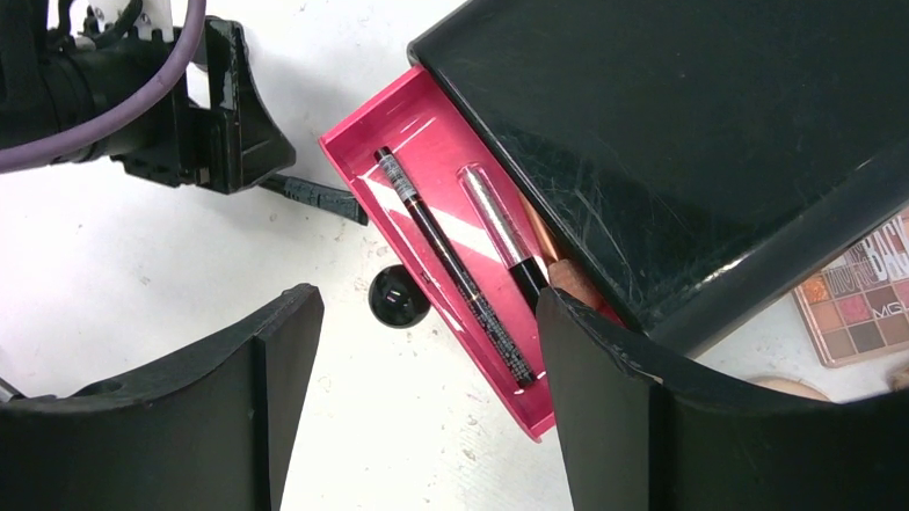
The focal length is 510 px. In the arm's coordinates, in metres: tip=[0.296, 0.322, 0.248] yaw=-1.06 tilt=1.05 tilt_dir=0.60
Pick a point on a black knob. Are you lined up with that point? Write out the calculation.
Black knob: pixel (399, 294)
Where the gripper would land, going straight down: (463, 303)
Error right in the picture ≈ -0.027 m
Error up in the picture ≈ 0.003 m
Picture right, in the arm's axes = (cos(yaw), sin(yaw)) = (cos(-1.06), sin(-1.06)) = (0.489, -0.872)
Picture up, in the arm's axes = (-sin(yaw), cos(yaw)) = (0.872, 0.489)
Move = error right × picture right + error up × picture up = -0.027 × (0.489, -0.872) + 0.003 × (0.872, 0.489) = (-0.011, 0.025) m
New position = tip + move = (0.296, 0.322) + (-0.011, 0.025) = (0.285, 0.347) m
Distance to move = √((-0.011)² + 0.025²) = 0.027 m
Lined up (within 0.02 m)? 0.027 ≥ 0.02, so no
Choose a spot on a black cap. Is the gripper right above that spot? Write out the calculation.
Black cap: pixel (528, 278)
Where the gripper would land, going straight down: (463, 303)
Error right in the picture ≈ 0.031 m
Error up in the picture ≈ 0.011 m
Picture right, in the arm's axes = (cos(yaw), sin(yaw)) = (cos(-1.06), sin(-1.06)) = (0.489, -0.872)
Picture up, in the arm's axes = (-sin(yaw), cos(yaw)) = (0.872, 0.489)
Move = error right × picture right + error up × picture up = 0.031 × (0.489, -0.872) + 0.011 × (0.872, 0.489) = (0.025, -0.022) m
New position = tip + move = (0.296, 0.322) + (0.025, -0.022) = (0.321, 0.300) m
Distance to move = √(0.025² + (-0.022)²) = 0.033 m
Lined up (within 0.02 m)? 0.033 ≥ 0.02, so no
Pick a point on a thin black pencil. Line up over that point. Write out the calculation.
Thin black pencil: pixel (449, 262)
Where the gripper would land, going straight down: (463, 303)
Error right in the picture ≈ -0.006 m
Error up in the picture ≈ 0.020 m
Picture right, in the arm's axes = (cos(yaw), sin(yaw)) = (cos(-1.06), sin(-1.06)) = (0.489, -0.872)
Picture up, in the arm's axes = (-sin(yaw), cos(yaw)) = (0.872, 0.489)
Move = error right × picture right + error up × picture up = -0.006 × (0.489, -0.872) + 0.020 × (0.872, 0.489) = (0.015, 0.015) m
New position = tip + move = (0.296, 0.322) + (0.015, 0.015) = (0.311, 0.337) m
Distance to move = √(0.015² + 0.015²) = 0.021 m
Lined up before the move (within 0.02 m)? 0.021 ≥ 0.02, so no
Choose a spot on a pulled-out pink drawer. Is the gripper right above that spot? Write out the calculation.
Pulled-out pink drawer: pixel (394, 116)
Where the gripper would land, going straight down: (463, 303)
Error right in the picture ≈ -0.034 m
Error up in the picture ≈ 0.097 m
Picture right, in the arm's axes = (cos(yaw), sin(yaw)) = (cos(-1.06), sin(-1.06)) = (0.489, -0.872)
Picture up, in the arm's axes = (-sin(yaw), cos(yaw)) = (0.872, 0.489)
Move = error right × picture right + error up × picture up = -0.034 × (0.489, -0.872) + 0.097 × (0.872, 0.489) = (0.068, 0.077) m
New position = tip + move = (0.296, 0.322) + (0.068, 0.077) = (0.364, 0.399) m
Distance to move = √(0.068² + 0.077²) = 0.103 m
Lined up (within 0.02 m)? 0.103 ≥ 0.02, so no
